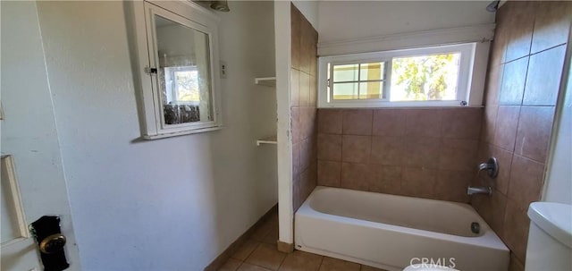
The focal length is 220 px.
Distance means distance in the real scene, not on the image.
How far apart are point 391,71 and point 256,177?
5.21ft

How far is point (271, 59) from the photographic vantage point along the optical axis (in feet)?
6.88

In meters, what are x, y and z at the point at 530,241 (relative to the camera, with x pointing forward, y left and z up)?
(0.88, -0.97, -0.42)

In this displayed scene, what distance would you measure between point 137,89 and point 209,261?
125cm

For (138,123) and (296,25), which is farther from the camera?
(296,25)

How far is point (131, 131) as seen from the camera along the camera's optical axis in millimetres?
1029

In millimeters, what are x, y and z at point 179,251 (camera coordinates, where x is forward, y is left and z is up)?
(1337, 642, -698)

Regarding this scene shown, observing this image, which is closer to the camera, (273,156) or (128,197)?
(128,197)

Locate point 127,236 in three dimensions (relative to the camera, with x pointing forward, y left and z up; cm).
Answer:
(105, 75, -48)

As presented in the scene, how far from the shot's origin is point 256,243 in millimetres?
1968

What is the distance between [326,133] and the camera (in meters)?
2.27

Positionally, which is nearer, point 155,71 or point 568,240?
point 568,240

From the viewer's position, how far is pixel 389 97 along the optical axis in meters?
2.07

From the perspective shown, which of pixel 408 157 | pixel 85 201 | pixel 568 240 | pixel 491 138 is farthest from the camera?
pixel 408 157

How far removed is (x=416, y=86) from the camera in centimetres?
199

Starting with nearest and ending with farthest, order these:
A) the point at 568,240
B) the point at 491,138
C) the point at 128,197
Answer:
the point at 568,240 < the point at 128,197 < the point at 491,138

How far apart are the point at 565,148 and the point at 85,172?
2057 mm

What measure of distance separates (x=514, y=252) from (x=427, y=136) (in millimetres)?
948

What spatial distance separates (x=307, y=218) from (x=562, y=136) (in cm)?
150

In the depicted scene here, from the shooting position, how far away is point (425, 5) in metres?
1.81

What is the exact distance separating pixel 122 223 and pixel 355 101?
78.3 inches

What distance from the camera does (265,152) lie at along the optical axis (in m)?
2.21

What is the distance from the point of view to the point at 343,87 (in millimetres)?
2236
